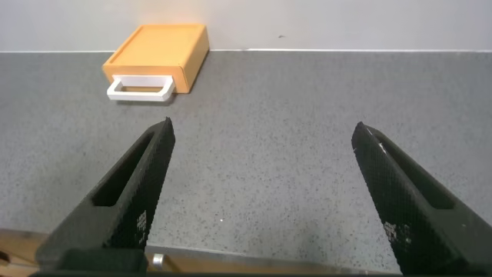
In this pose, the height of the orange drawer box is eight centimetres.
